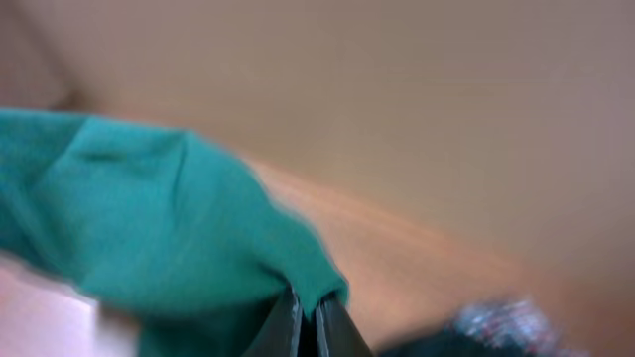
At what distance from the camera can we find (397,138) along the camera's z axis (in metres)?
0.46

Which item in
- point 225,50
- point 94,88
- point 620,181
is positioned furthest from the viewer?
point 94,88

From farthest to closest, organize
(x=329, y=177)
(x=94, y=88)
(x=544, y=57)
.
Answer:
(x=94, y=88)
(x=329, y=177)
(x=544, y=57)

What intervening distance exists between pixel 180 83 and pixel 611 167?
664 millimetres

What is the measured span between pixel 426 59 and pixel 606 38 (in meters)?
0.15

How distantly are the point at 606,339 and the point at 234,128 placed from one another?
69.5cm

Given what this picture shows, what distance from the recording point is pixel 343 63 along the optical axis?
1.362 ft

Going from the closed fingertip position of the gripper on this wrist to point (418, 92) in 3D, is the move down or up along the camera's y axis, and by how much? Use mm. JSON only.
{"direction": "up", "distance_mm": 139}

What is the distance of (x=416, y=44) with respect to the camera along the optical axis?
0.35 metres

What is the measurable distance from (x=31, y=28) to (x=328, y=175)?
30.48 inches

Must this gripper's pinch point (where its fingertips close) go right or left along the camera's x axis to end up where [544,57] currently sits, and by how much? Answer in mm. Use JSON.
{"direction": "right", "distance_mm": 219}

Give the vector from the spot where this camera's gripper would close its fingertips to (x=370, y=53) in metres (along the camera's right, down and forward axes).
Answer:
(0.068, -0.185, 0.292)

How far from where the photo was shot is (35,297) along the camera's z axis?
0.53m

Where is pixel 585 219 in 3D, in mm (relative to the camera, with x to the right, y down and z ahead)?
(349, 54, 409)

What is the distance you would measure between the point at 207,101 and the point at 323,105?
0.852 feet

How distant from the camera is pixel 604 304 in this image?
0.49m

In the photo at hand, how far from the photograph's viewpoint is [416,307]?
502 mm

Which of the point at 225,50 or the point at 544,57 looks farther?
the point at 225,50

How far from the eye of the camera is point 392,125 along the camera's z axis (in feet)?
1.47

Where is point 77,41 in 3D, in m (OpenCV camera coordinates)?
(-0.507, -0.294, 0.684)

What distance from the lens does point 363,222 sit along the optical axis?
0.61 m

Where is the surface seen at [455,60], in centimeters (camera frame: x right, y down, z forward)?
(15.3, -12.6, 34.5)

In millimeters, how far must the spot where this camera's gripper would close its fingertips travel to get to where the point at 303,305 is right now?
20

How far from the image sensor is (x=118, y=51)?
638mm

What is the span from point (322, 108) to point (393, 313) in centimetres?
33.5

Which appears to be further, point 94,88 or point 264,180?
point 94,88

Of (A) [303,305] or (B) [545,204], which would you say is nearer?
(A) [303,305]
